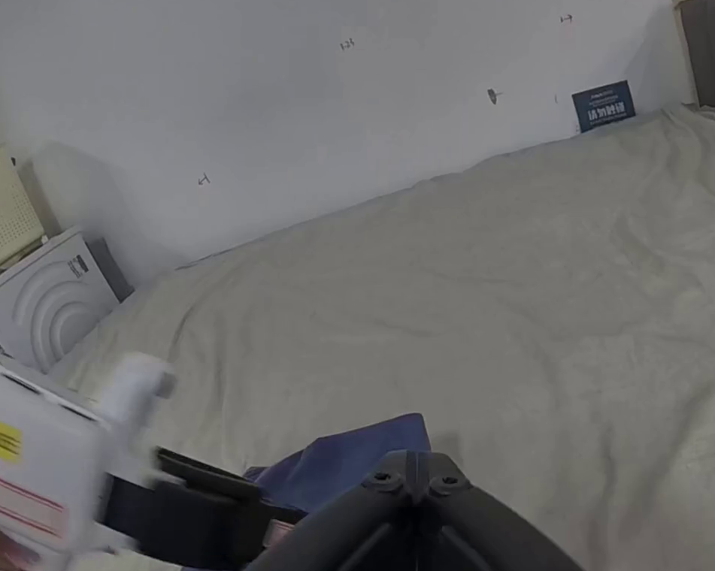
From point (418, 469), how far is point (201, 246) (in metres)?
1.554

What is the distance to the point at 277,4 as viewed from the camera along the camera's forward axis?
1051mm

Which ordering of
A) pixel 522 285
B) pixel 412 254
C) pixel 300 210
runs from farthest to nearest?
pixel 300 210, pixel 412 254, pixel 522 285

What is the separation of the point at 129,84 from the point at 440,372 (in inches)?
56.95

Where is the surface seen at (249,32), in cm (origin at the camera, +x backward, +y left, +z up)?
(-111.0, 34.1, 74.2)

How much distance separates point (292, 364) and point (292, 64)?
94.1cm

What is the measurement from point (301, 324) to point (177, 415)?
236 millimetres

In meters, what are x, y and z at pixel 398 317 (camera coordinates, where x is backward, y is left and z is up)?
(-0.568, -0.055, -0.043)

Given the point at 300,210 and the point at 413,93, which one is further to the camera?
the point at 300,210

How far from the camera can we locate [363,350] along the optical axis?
1.760 ft

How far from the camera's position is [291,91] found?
117.7cm

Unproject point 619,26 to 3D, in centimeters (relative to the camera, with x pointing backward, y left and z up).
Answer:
(-87.5, -69.7, 71.5)

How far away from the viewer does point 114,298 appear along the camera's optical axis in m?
1.595

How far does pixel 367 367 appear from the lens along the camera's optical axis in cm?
50.5

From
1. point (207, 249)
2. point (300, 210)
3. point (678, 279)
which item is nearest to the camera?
point (678, 279)

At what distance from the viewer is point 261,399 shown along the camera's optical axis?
536mm

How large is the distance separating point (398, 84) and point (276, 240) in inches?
22.22

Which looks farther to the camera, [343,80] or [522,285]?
[343,80]

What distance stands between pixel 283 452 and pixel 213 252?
1212 millimetres

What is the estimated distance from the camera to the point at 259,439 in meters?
0.470

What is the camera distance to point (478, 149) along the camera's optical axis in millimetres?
1147

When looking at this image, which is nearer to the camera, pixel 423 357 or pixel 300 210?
pixel 423 357

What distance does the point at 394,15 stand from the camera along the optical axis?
1.012 meters
